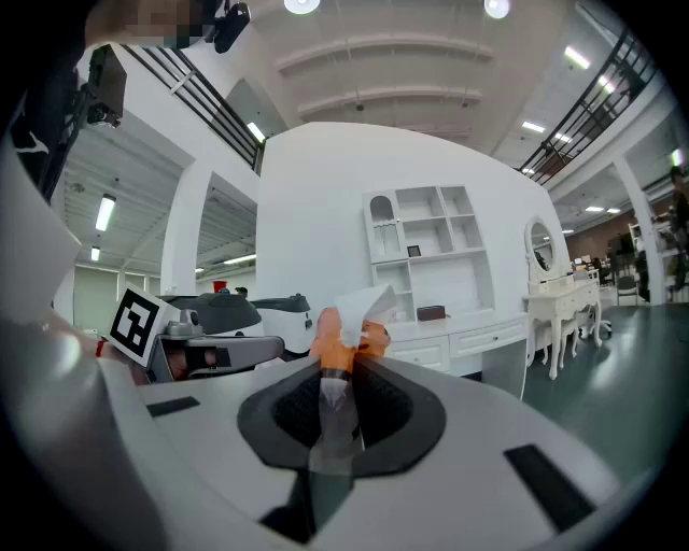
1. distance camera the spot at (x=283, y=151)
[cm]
Approximately 207.7 centimetres
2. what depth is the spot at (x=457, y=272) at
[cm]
Approximately 136.1 centimetres
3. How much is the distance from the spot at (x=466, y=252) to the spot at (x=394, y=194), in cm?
Approximately 78.7 centimetres
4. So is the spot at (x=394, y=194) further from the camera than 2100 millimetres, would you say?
No
